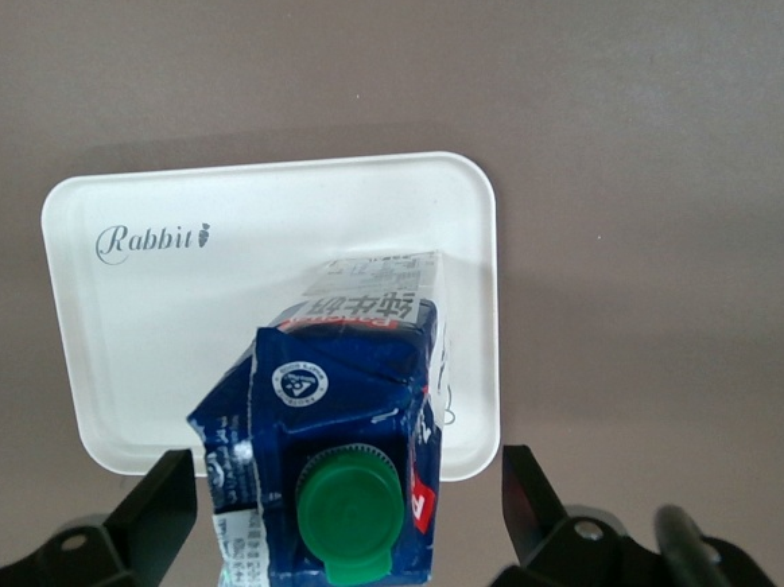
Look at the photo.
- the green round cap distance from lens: 6 inches
